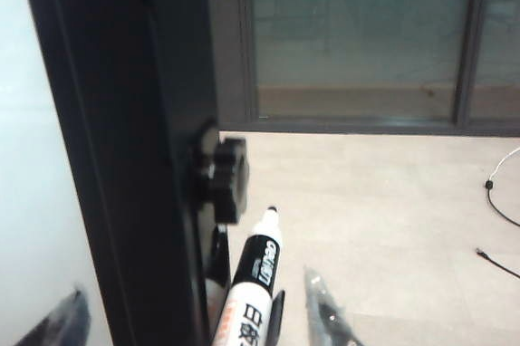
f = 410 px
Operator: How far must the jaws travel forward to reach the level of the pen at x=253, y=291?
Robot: About 29 mm
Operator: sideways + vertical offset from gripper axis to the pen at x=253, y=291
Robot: Right: 14 mm, down: 35 mm
